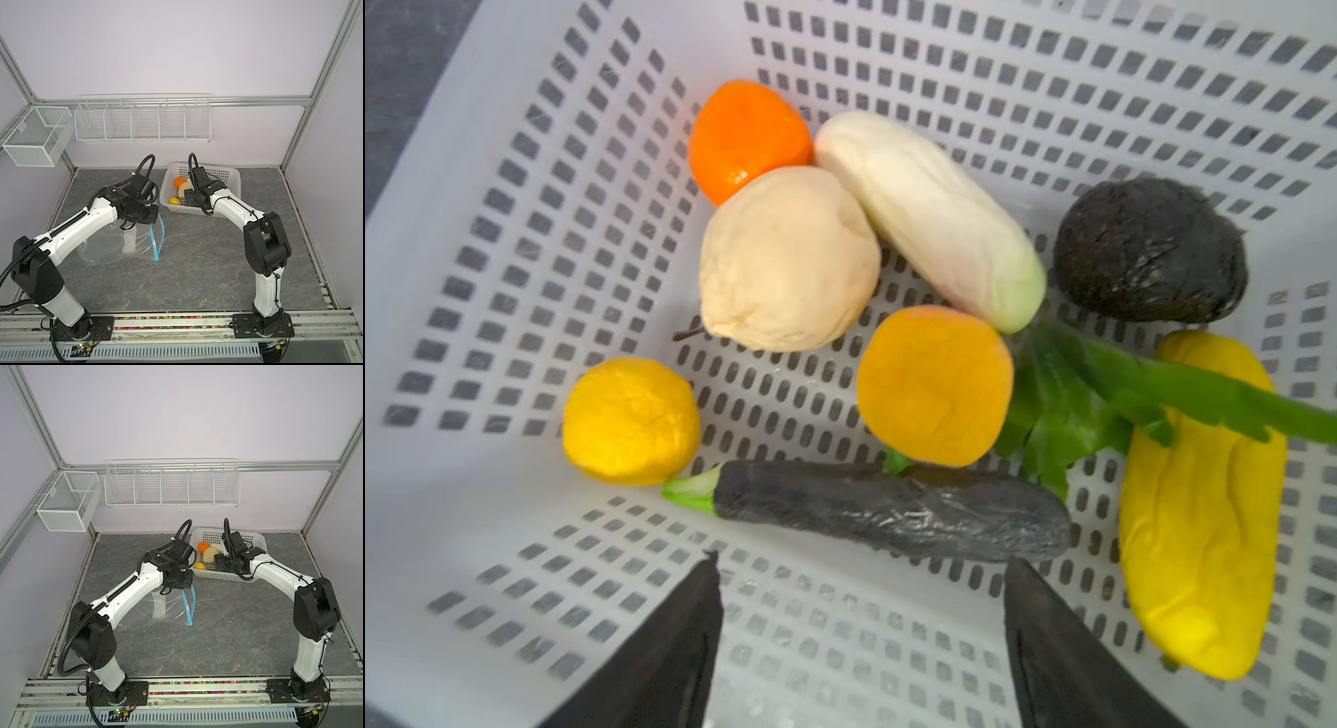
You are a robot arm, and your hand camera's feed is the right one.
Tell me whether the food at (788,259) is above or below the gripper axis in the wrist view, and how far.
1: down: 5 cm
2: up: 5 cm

2

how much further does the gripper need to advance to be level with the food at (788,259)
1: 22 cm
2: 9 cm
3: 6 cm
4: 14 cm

2

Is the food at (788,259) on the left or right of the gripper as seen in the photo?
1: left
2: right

1

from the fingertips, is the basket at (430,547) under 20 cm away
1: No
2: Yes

2

